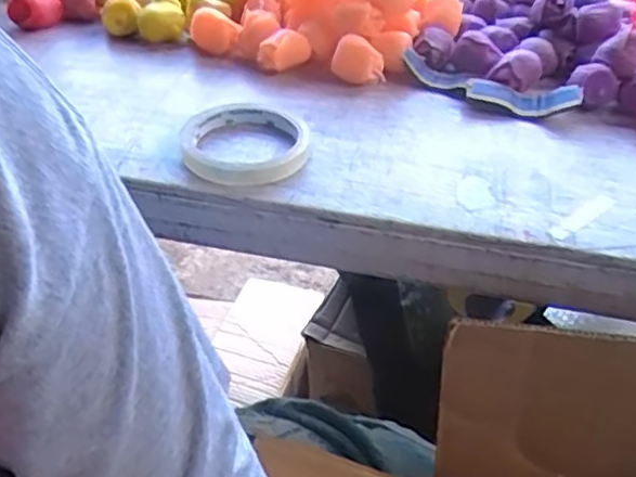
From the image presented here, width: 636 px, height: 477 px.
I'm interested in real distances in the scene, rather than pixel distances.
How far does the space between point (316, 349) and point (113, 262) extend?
0.564 m

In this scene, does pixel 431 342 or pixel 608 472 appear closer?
pixel 608 472

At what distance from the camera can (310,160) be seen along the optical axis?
0.470 meters

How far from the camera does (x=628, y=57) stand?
0.541 metres

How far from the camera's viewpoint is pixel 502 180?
462 mm

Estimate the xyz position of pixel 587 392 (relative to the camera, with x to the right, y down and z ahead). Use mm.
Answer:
(167, 95, 409)

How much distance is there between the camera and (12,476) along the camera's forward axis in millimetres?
260

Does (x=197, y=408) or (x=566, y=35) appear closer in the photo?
(x=197, y=408)

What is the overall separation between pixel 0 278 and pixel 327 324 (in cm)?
62.2

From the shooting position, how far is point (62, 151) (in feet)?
0.720

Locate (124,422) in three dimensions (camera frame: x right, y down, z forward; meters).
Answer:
(-0.074, 0.070, 0.256)

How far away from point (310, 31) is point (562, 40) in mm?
229

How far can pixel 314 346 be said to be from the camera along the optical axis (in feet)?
2.574

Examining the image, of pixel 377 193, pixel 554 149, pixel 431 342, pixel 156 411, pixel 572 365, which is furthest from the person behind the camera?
pixel 431 342

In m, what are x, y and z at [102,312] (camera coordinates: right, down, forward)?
(-0.075, 0.026, 0.234)

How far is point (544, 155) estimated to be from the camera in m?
0.495

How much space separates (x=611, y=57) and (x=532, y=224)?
21.1cm

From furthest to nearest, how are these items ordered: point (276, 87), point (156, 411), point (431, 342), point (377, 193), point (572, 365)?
1. point (431, 342)
2. point (276, 87)
3. point (377, 193)
4. point (572, 365)
5. point (156, 411)

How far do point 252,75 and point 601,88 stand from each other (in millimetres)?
292

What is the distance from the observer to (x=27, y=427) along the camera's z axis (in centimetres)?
22.9

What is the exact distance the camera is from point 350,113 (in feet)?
1.717

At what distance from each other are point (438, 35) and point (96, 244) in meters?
0.433
